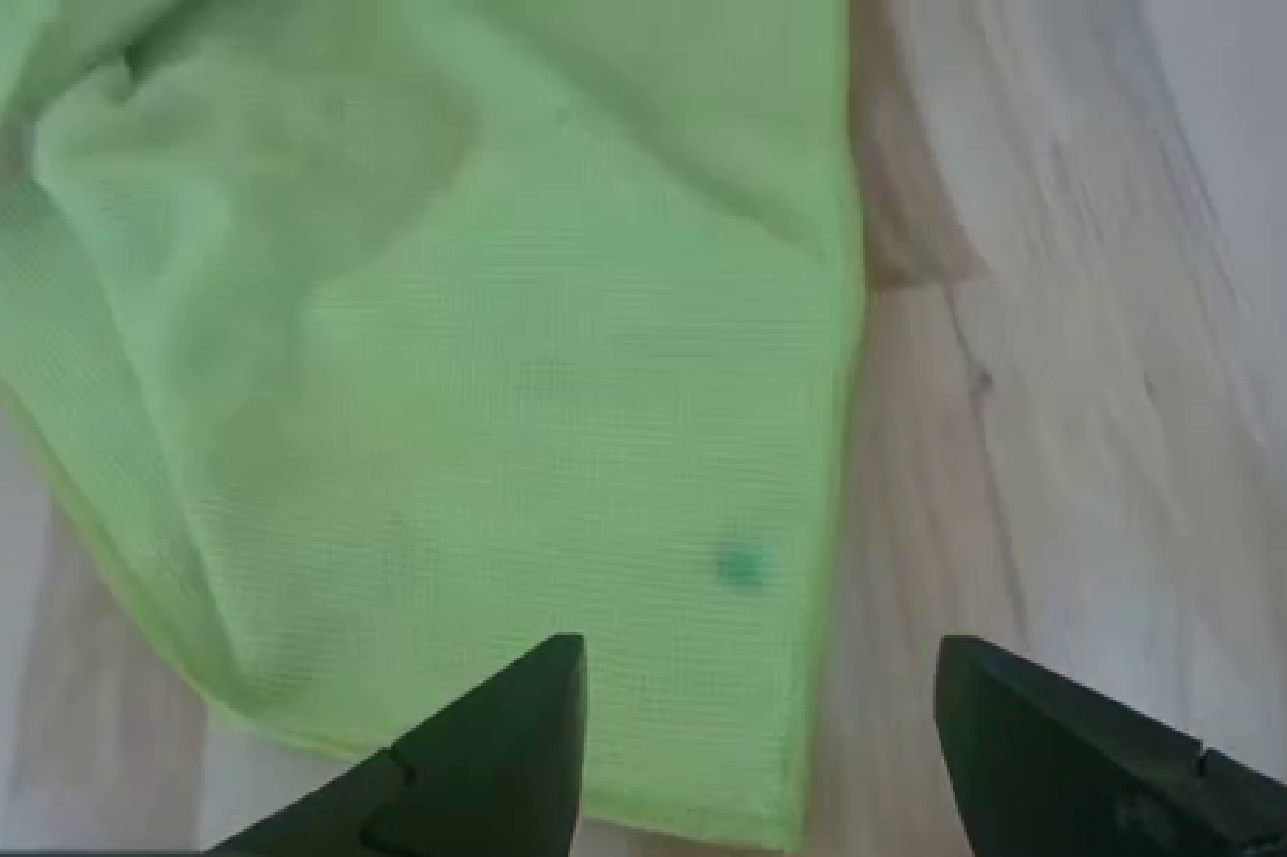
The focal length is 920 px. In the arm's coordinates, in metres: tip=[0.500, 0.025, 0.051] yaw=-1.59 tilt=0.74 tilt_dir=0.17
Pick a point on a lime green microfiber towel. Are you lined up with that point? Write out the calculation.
Lime green microfiber towel: pixel (394, 296)
Where the gripper would land if lowered straight down: (792, 731)
Offset right in the image ≈ -0.089 m
Offset up in the image ≈ 0.102 m
Image right, in the arm's axes = (cos(yaw), sin(yaw)) = (cos(-1.59), sin(-1.59)) = (-0.019, -1.000)
Image up, in the arm's axes = (-sin(yaw), cos(yaw)) = (1.000, -0.019)
Move = offset right * image right + offset up * image up = -0.089 * (-0.019, -1.000) + 0.102 * (1.000, -0.019) = (0.104, 0.087) m
Target = tip + move = (0.500, 0.025) + (0.104, 0.087) = (0.604, 0.112) m
Distance to move = sqrt(0.104^2 + 0.087^2) = 0.136 m
Lined up (within 0.02 m)? 0.136 >= 0.02, so no
